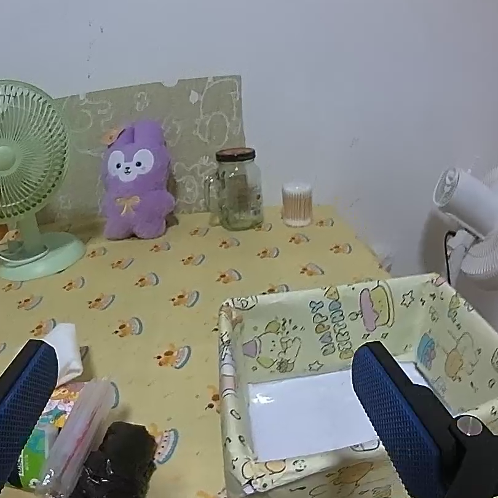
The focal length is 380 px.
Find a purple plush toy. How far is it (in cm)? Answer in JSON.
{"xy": [136, 203], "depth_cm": 67.3}
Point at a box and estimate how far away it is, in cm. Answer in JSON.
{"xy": [297, 333], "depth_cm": 29.5}
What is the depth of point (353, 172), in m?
0.769
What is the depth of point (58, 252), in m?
0.628
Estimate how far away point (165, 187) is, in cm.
70.7
